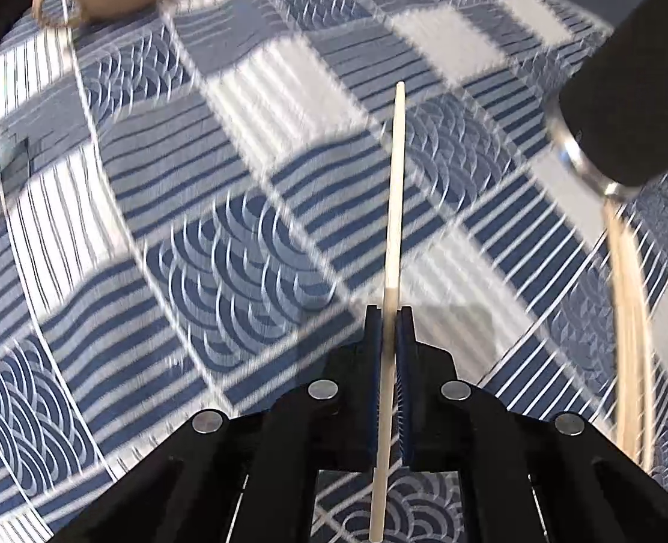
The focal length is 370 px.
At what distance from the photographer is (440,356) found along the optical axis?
88mm

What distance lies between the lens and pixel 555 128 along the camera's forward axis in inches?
8.60

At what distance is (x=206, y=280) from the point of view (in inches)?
6.45

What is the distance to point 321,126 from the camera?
192 mm

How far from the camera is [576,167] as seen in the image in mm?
214

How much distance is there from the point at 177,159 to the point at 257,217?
5.5 centimetres

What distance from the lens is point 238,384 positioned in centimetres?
15.5

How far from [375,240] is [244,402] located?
99mm

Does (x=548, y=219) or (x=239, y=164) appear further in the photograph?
(x=548, y=219)

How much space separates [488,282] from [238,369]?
0.133 metres

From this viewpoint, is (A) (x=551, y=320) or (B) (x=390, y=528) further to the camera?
(A) (x=551, y=320)

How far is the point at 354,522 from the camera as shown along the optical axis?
146 mm

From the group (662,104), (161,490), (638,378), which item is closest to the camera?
(161,490)

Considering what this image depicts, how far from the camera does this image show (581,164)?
0.211 m

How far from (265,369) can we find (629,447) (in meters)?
0.238

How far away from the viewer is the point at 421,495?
6.04 inches

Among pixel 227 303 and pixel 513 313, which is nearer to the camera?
pixel 227 303

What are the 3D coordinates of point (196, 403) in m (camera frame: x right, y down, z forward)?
(-0.062, 0.059, 0.150)

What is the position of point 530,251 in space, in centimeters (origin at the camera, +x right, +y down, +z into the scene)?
(11.5, -1.0, 19.5)

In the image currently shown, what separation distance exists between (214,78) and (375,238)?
134 millimetres

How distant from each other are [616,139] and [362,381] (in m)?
0.226

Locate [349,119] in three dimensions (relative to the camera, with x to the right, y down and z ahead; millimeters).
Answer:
(7, -86, 197)

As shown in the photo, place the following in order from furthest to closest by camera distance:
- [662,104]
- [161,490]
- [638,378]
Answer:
1. [638,378]
2. [662,104]
3. [161,490]
